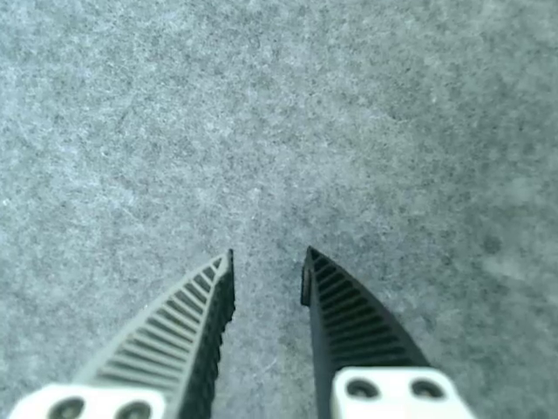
Camera distance of the spot at <533, 351>?
0.148 m
What's the camera depth reading for the spot at <393, 30>?
0.145 m
Let me check the distance from the spot at <309, 62> to the spot at <153, 224>.
0.084 m
